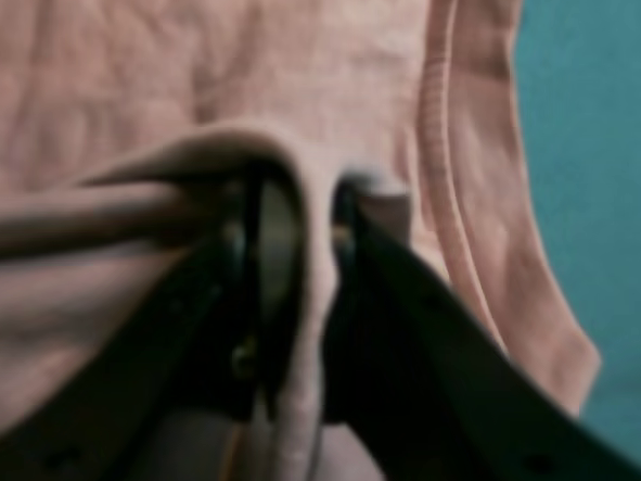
Query: The spot at pixel (589, 396) is further than the spot at pixel (463, 419) by how much?
A) 0.063m B) 0.108m C) 0.037m
Result: B
Query: Distance of the spot at pixel (456, 11) from the lens?
A) 0.370m B) 0.048m C) 0.094m D) 0.187m
Result: D
Query: how far away is the spot at pixel (62, 103) from the camera in this shot
A) 0.191m B) 0.273m
Result: A
